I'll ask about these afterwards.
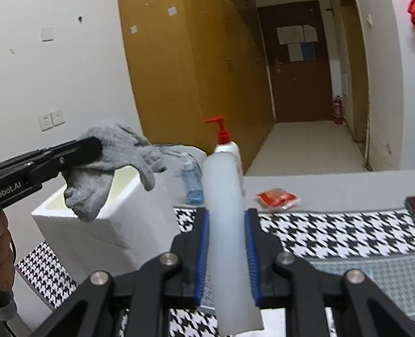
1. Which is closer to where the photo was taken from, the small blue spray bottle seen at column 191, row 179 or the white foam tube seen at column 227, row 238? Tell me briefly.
The closer one is the white foam tube.
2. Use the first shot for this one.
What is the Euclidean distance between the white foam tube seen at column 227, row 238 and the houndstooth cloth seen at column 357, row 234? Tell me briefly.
Somewhere around 330 millimetres.
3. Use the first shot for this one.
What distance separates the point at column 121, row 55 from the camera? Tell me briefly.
I'd estimate 1560 millimetres.
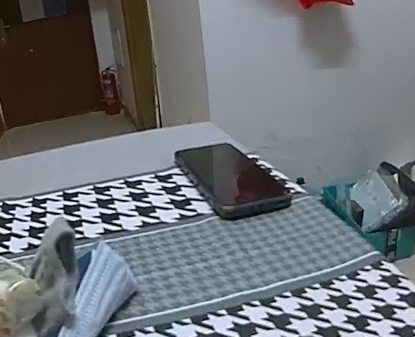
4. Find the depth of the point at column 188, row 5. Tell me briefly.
Approximately 1395 millimetres.
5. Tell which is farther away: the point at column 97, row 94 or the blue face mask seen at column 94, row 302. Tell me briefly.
The point at column 97, row 94 lies farther out.
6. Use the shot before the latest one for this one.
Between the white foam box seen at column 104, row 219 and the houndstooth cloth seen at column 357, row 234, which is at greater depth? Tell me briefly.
My answer is the houndstooth cloth.
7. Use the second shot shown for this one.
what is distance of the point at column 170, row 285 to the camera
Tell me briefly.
About 276 millimetres.
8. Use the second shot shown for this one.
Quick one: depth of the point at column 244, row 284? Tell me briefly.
Maybe 276 millimetres.
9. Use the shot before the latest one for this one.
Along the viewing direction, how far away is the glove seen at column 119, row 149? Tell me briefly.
200 millimetres from the camera.
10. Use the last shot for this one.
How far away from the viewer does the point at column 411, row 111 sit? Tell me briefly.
That's 1753 millimetres.
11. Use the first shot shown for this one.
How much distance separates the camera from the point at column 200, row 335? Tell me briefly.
239 millimetres from the camera.
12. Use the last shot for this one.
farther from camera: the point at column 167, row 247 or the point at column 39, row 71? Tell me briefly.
Looks like the point at column 39, row 71.
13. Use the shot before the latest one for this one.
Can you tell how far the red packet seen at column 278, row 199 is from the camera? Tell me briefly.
Estimated at 445 millimetres.
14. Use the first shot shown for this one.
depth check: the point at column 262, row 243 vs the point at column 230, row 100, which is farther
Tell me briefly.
The more distant is the point at column 230, row 100.
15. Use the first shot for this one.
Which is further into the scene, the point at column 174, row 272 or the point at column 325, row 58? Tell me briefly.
My answer is the point at column 325, row 58.
